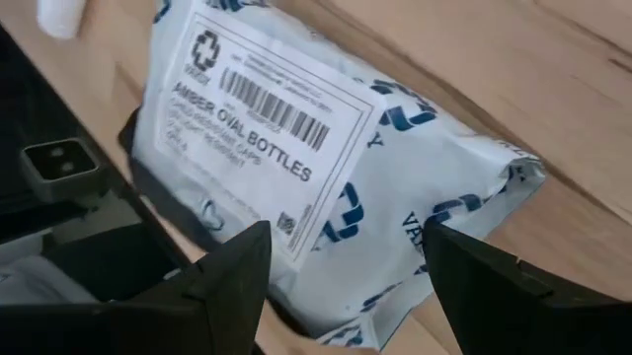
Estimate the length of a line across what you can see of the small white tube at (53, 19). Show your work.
Real span ≈ 3.1 cm
Opposite edges: (38, 19), (80, 19)
Span in pixels = 80 - 38 = 42 px
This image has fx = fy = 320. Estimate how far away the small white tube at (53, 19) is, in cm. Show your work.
Depth = focal length · real span / span in pixels = 320 · 3.1 / 42 = 23.6 cm
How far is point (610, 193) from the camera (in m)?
0.11
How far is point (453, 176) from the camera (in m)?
0.10
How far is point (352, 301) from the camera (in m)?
0.12
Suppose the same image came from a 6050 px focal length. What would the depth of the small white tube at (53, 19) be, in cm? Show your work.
Depth = focal length · real span / span in pixels = 6050 · 3.1 / 42 = 446.5 cm
